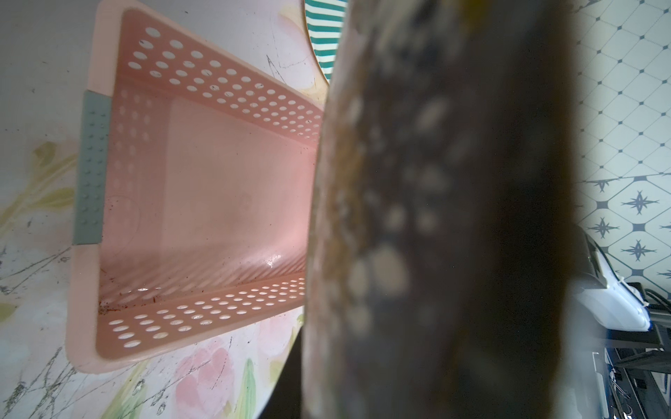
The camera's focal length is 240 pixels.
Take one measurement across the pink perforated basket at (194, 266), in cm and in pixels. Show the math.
True size ≈ 20.9 cm
Opposite edges: (182, 346), (210, 43)
Size in pixels = √((210 - 182)² + (346 - 43)²) = 304 px
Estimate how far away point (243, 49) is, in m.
0.303
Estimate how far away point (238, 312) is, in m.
0.204
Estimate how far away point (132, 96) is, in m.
0.209
